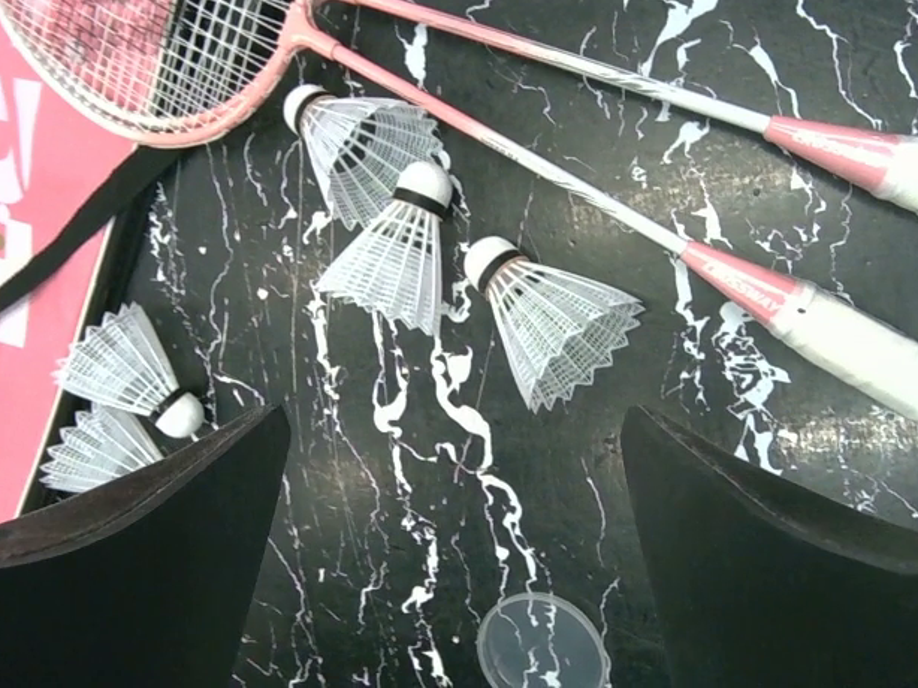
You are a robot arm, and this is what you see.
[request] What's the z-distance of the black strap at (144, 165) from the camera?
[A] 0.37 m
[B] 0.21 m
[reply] A
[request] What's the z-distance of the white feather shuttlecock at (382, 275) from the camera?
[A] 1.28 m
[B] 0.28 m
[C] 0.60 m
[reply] B
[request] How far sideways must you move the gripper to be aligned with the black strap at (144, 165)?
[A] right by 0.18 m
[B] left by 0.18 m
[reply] B
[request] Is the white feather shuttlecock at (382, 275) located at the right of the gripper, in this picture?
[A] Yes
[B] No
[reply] B
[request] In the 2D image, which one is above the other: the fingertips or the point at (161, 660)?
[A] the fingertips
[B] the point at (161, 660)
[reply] A
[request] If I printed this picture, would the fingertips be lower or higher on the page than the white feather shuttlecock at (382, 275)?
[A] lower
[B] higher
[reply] A
